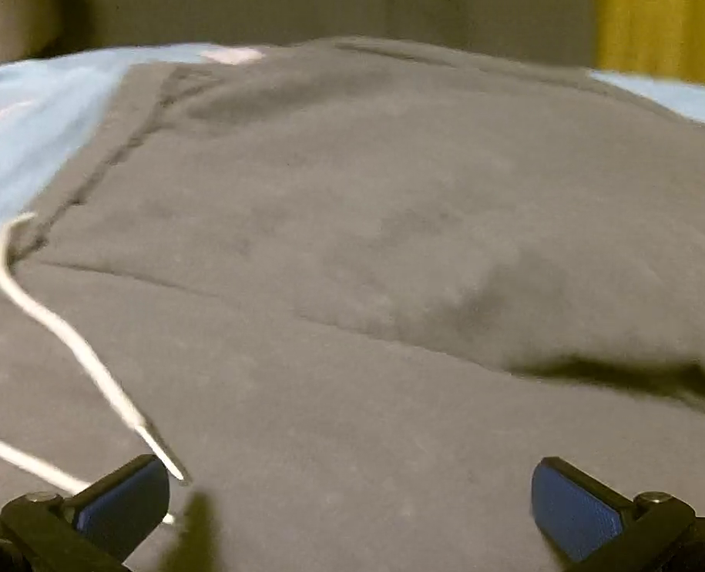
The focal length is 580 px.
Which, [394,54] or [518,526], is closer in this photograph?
[518,526]

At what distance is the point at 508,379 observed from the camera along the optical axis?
0.593 ft

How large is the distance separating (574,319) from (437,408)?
5.8 centimetres

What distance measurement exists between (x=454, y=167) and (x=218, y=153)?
0.132 m

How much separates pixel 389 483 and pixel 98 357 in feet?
0.372

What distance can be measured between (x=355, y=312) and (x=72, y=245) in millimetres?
125

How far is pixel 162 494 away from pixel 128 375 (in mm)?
76

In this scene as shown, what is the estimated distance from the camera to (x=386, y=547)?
14.6cm

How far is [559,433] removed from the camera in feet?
0.538

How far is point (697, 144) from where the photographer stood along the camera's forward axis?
0.273 m

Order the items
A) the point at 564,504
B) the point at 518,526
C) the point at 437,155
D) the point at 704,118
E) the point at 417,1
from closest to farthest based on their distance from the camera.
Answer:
the point at 564,504 → the point at 518,526 → the point at 437,155 → the point at 704,118 → the point at 417,1

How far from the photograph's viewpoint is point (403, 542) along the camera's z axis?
0.481ft

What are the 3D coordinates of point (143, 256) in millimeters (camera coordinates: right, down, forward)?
(-85, -13, 222)

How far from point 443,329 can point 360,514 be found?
72 millimetres

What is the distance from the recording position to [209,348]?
19.4cm

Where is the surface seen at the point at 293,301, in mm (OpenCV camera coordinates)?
(-22, 6, 208)

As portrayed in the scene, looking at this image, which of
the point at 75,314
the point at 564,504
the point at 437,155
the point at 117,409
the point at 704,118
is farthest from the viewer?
the point at 704,118

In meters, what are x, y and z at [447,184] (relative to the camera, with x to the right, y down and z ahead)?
(0.044, -0.047, 0.261)

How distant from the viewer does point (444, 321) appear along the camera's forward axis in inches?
7.85

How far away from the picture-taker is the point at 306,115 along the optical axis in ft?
1.117

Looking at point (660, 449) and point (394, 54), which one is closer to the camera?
point (660, 449)

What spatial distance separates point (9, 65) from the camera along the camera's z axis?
521mm

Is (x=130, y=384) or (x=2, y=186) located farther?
(x=2, y=186)
